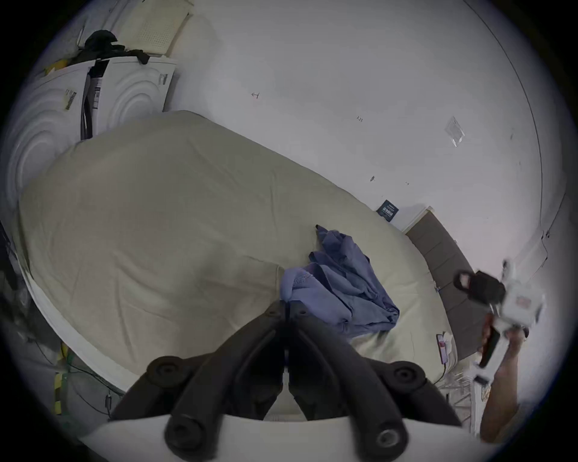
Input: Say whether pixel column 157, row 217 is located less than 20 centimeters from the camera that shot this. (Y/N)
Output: N
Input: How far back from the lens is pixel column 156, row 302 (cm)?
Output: 20.8 centimeters
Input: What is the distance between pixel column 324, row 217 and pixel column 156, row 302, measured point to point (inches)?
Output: 23.6 inches
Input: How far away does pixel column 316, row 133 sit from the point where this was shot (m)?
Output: 0.958 meters
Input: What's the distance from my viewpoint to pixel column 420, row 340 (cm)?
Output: 45.2 centimeters
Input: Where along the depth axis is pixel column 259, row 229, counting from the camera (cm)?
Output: 43.5 centimeters
